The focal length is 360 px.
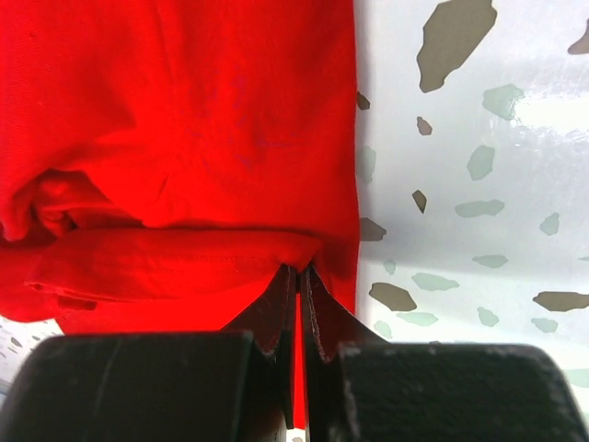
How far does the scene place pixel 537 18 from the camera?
82mm

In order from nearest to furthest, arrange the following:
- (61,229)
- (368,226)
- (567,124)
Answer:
(567,124)
(368,226)
(61,229)

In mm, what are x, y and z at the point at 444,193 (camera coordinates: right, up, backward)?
(46, 11, -117)

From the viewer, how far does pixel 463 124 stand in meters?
0.102

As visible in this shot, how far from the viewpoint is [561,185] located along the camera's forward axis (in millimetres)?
103

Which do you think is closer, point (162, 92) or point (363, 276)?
point (162, 92)

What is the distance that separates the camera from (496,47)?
87mm

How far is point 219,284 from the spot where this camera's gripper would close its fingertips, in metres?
0.034

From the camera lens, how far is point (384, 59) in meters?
0.098

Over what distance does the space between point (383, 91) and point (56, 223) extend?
6.52 inches

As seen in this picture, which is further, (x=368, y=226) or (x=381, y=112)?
(x=368, y=226)

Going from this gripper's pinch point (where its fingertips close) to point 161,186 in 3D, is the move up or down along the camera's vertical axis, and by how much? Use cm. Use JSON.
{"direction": "up", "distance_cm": 3.4}

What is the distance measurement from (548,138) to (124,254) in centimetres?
16.0

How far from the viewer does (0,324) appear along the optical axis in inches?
15.41

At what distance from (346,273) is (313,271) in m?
0.026

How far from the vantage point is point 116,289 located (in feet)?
0.515

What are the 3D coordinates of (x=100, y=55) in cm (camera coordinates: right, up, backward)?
(-6.3, 5.3, -11.1)

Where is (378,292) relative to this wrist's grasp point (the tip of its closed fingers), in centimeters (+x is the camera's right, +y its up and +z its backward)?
(3.5, -1.1, -0.9)

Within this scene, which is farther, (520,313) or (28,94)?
(520,313)

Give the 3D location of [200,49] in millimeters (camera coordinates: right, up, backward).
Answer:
(-30, 53, -107)

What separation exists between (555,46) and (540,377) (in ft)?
0.279

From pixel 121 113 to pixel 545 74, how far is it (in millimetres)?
129

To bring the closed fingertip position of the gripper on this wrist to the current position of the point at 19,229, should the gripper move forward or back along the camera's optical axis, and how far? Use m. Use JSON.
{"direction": "forward", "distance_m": 0.022}

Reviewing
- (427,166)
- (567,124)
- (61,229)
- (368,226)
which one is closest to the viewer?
(567,124)

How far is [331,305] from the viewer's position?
98 mm

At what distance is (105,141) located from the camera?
0.134 metres

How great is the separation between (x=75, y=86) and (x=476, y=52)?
4.69 inches
